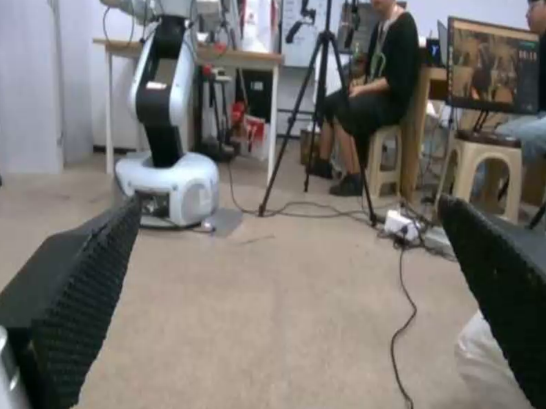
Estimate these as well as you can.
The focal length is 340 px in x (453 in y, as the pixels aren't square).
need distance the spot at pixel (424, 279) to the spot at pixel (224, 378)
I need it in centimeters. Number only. 94
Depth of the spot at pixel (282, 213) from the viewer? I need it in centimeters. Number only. 193
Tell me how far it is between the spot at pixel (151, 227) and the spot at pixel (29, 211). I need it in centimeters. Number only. 60
